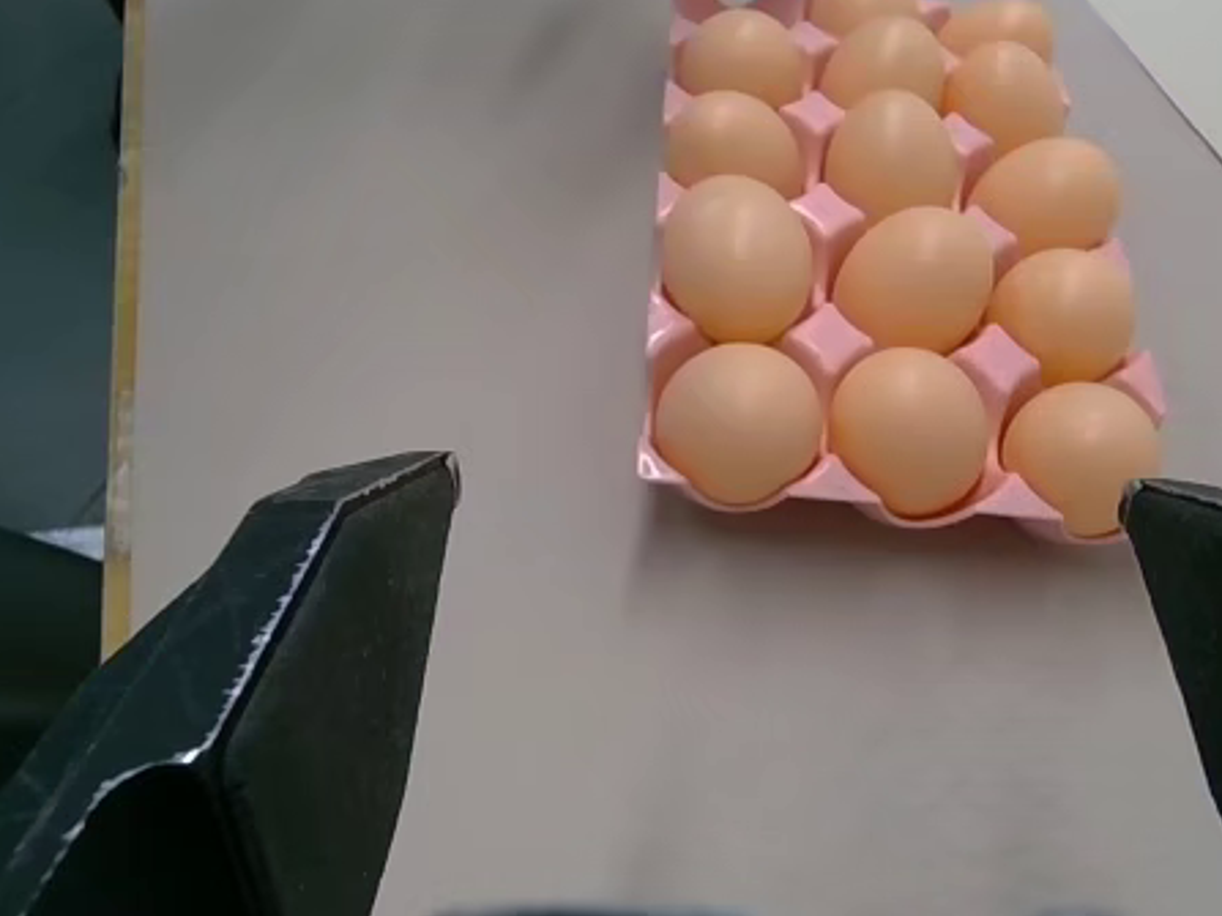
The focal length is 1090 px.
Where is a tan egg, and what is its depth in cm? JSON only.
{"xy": [1078, 441], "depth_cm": 26.0}
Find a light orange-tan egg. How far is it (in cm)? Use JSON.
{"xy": [908, 427], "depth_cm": 25.4}
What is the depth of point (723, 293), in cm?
27.2
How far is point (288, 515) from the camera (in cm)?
7.5
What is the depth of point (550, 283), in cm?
32.3
